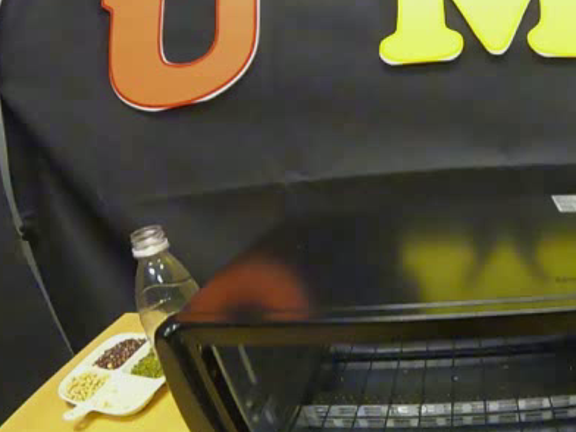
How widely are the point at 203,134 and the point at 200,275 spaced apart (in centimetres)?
25.7

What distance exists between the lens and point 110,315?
0.888 metres

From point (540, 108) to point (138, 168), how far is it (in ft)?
2.058

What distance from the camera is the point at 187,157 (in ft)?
2.430

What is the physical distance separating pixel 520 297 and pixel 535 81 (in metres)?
0.484

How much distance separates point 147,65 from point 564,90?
0.640 metres

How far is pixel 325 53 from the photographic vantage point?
2.097 ft

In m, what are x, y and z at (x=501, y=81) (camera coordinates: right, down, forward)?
(0.268, -0.216, 0.563)

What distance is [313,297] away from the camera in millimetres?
244

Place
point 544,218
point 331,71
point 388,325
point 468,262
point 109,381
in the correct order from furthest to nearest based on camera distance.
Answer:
1. point 331,71
2. point 109,381
3. point 544,218
4. point 468,262
5. point 388,325

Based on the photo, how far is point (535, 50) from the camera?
537 mm

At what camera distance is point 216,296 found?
0.911 feet

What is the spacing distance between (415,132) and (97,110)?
1.806 feet

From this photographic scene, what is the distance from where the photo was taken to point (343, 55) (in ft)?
2.073

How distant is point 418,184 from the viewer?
627 millimetres

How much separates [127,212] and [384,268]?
641mm

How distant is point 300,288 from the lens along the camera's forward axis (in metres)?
0.262

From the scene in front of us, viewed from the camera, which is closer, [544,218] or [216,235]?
[544,218]

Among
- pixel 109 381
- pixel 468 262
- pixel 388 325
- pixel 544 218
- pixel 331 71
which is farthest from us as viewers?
pixel 331 71

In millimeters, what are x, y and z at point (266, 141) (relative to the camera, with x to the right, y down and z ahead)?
(-36, -123, 693)

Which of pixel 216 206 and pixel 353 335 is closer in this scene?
pixel 353 335

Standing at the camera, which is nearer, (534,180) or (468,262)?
(468,262)

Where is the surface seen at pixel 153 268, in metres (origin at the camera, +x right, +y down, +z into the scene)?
(-0.118, 0.045, 0.393)
